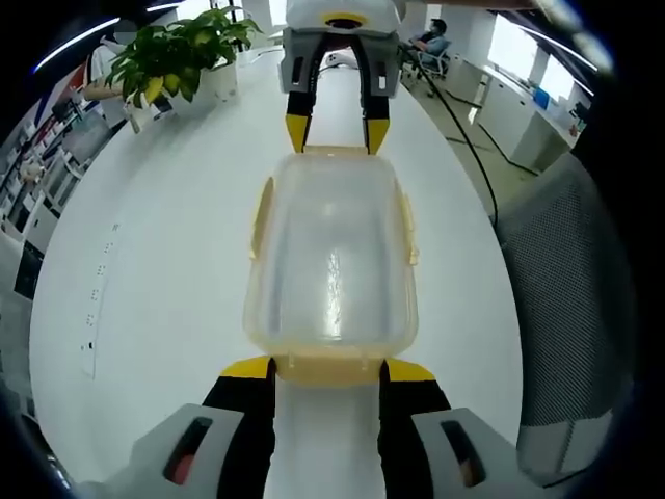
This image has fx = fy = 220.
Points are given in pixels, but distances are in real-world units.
The distance of point (393, 374) from point (318, 87) is about 607 millimetres.
The straight-line distance between point (373, 310) and point (477, 404) is 162 millimetres.
The distance between the lens and point (477, 404) is 149 millimetres.
Weighing point (204, 138) against point (373, 310) for camera distance, the nearer is point (373, 310).
The z-distance from the camera to point (318, 87) is 443 millimetres.
The estimated depth of point (340, 392) from the camera is 166 millimetres.
